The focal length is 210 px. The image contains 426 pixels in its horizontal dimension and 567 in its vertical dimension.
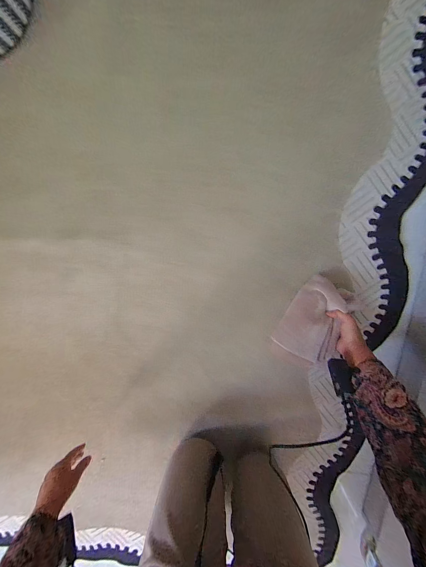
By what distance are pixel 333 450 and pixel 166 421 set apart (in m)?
0.484

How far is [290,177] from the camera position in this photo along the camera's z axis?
1.627ft

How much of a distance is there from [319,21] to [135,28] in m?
0.382

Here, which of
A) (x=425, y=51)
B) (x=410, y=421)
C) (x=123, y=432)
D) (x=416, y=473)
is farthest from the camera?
(x=123, y=432)

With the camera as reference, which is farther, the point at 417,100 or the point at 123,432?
the point at 123,432

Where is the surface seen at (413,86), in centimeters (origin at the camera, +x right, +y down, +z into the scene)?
(42.7, -41.8, 44.2)

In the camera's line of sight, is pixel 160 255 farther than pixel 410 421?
Yes

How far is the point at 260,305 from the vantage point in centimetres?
53.1

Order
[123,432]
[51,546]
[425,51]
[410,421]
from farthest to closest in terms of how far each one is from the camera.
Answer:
[123,432], [425,51], [51,546], [410,421]

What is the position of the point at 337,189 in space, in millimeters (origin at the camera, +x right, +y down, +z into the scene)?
(291, -220, 486)

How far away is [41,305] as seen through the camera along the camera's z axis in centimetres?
56.3

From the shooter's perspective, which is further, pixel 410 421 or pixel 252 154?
pixel 252 154

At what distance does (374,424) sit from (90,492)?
2.635 ft

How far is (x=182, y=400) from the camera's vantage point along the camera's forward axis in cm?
58.3

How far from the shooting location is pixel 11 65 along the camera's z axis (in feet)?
1.521

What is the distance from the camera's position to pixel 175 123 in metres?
0.477

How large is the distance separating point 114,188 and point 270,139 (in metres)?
0.385

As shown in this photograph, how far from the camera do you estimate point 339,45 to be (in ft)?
1.396

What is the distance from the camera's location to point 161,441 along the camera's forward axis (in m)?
0.610

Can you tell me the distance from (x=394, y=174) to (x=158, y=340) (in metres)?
0.695

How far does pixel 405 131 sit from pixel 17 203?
911mm

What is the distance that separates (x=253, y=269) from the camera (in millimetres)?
531

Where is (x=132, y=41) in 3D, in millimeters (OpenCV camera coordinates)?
(-175, -523, 450)
